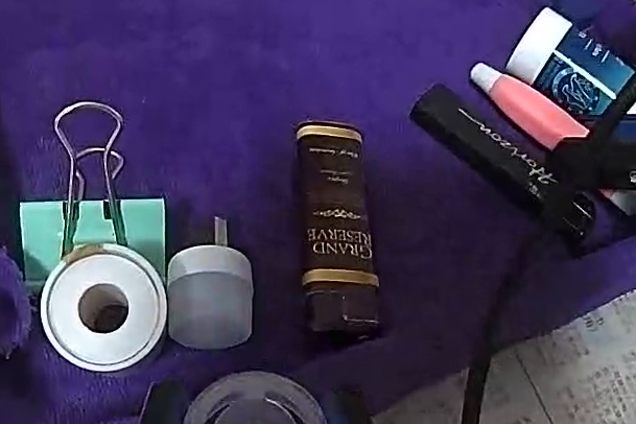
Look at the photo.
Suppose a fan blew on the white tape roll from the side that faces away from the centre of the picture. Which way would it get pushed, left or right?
right
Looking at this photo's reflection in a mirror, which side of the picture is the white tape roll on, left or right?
right
